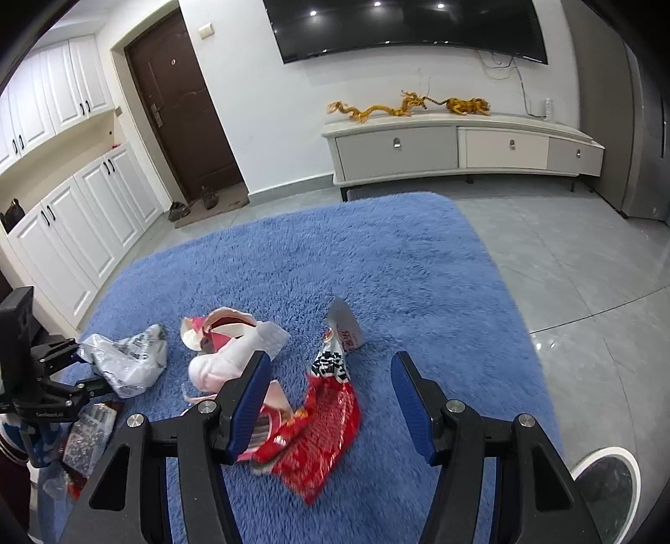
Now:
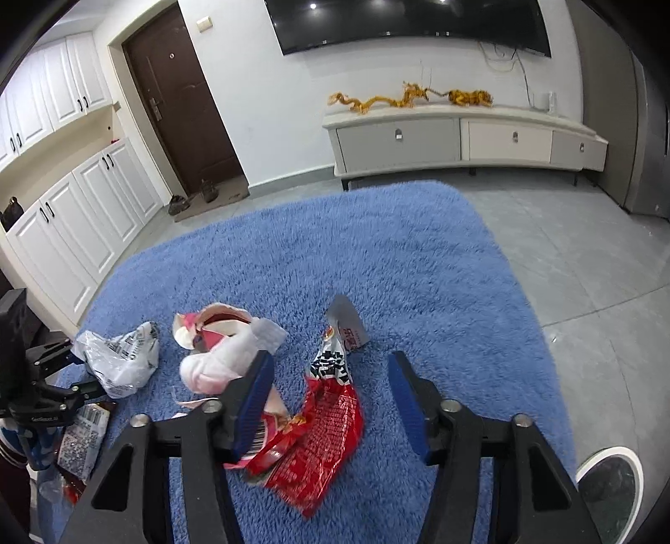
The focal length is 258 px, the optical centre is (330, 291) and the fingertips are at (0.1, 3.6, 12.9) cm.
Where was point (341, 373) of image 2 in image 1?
[340, 371]
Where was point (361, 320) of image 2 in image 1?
[358, 323]
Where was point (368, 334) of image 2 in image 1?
[365, 336]
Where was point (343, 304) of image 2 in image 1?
[341, 309]
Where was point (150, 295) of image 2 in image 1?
[154, 300]
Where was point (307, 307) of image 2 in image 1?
[308, 312]
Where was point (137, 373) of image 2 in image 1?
[148, 372]
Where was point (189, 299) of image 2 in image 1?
[194, 304]
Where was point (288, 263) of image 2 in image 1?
[290, 270]
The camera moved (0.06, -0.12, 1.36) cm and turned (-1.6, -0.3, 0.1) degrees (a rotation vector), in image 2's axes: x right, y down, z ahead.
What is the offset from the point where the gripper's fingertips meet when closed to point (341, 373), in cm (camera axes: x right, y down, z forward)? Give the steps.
Same point in image 1: (340, 371)
Lens distortion: small
With the camera's turn undone = (340, 371) rotated by (1.6, 0.3, -0.1) degrees = (341, 363)
Disparity in y = 363 - 373 = -10 px
Pixels from centre = 363 - 291 = 72 px
Depth = (focal length × move down - pixels from centre × move ahead) / disparity = (258 × (-0.12) - 72 × 1.36) / (-10) = (-30.96 - 97.92) / (-10) = -128.88 / (-10) = 12.9 cm
Right of the camera = (x - centre x) × depth / focal length = (341 - 330) × 12.9 / 258 = 0.6 cm
Down from the camera = (y - centre y) × depth / focal length = (373 - 291) × 12.9 / 258 = 4.1 cm
Offset = (right, down, depth) - fingertips = (0.6, 4.1, 12.9) - (0.1, 3.6, 12.9) = (0.5, 0.5, 0.0) cm
Between the fingers? yes
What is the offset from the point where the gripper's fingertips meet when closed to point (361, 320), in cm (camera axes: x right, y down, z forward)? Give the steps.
Same point in image 1: (358, 323)
Lens distortion: small
With the camera's turn undone = (358, 323) rotated by (1.6, 0.3, -0.1) degrees = (359, 316)
Disparity in y = 316 - 320 = -4 px, too small to triangulate
Estimated depth ≈ 15.3 cm
Right of the camera = (x - centre x) × depth / focal length = (361 - 330) × 15.3 / 258 = 1.8 cm
Down from the camera = (y - centre y) × depth / focal length = (320 - 291) × 15.3 / 258 = 1.7 cm
Offset = (right, down, depth) - fingertips = (1.8, 1.7, 15.3) - (0.1, 3.6, 12.9) = (1.7, -1.9, 2.4) cm
Between the fingers? no
